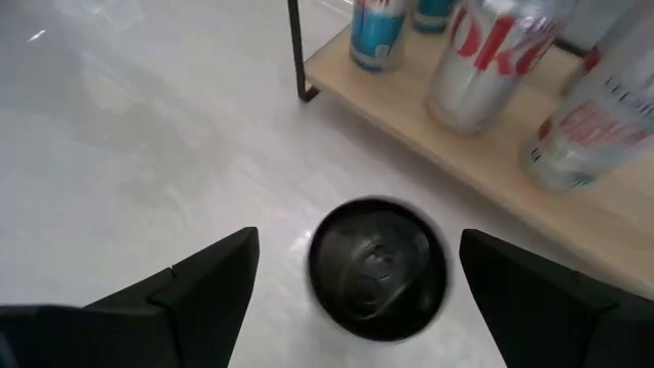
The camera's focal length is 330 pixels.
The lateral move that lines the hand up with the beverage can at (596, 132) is 15.5 centimetres right.
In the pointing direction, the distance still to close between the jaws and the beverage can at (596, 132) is 10.8 centimetres.
